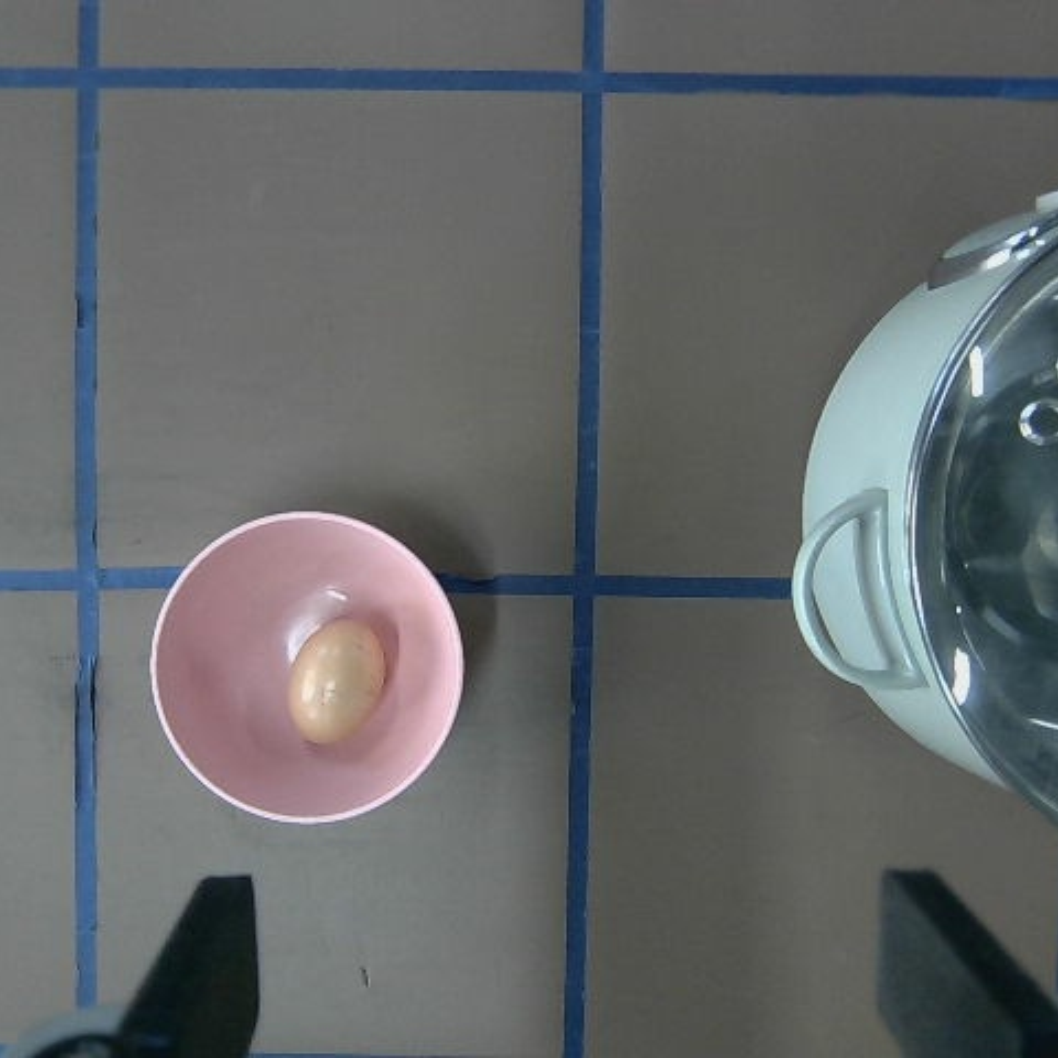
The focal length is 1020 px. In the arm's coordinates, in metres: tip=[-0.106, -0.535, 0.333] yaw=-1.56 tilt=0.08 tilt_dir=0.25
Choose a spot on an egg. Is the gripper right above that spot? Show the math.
Egg: pixel (340, 666)
Spot straight below the gripper: (522, 633)
Error right in the image ≈ -0.082 m
Error up in the image ≈ -0.009 m
Image right, in the arm's axes = (cos(yaw), sin(yaw)) = (cos(-1.56), sin(-1.56)) = (0.011, -1.000)
Image up, in the arm's axes = (-sin(yaw), cos(yaw)) = (1.000, 0.011)
Move = error right × image right + error up × image up = -0.082 × (0.011, -1.000) + (-0.009) × (1.000, 0.011) = (-0.010, 0.082) m
Goal = tip + move = (-0.106, -0.535) + (-0.010, 0.082) = (-0.116, -0.453) m
Length of the move = √((-0.010)² + 0.082²) = 0.083 m
Lined up (within 0.02 m)? 0.083 ≥ 0.02, so no
